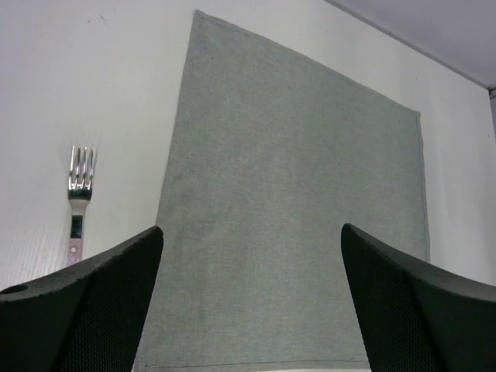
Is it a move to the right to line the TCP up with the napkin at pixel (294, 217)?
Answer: Yes.
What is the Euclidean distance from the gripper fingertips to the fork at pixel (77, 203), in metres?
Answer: 0.270 m.
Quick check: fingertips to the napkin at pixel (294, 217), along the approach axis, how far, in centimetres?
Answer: 17.5 cm.
